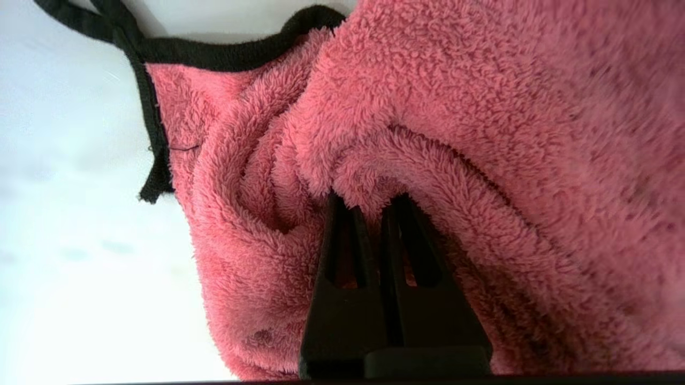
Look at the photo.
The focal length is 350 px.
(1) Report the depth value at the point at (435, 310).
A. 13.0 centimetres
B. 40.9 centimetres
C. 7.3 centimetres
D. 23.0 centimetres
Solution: C
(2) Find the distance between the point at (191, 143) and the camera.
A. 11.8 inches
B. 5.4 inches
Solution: B
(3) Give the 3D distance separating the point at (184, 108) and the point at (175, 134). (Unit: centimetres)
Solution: 1.1 centimetres
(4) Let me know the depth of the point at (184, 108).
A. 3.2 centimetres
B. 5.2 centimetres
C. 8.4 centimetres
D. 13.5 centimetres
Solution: D
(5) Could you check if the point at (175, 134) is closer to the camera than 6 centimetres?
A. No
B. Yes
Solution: A
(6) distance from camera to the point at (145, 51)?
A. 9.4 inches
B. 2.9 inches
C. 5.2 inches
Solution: C
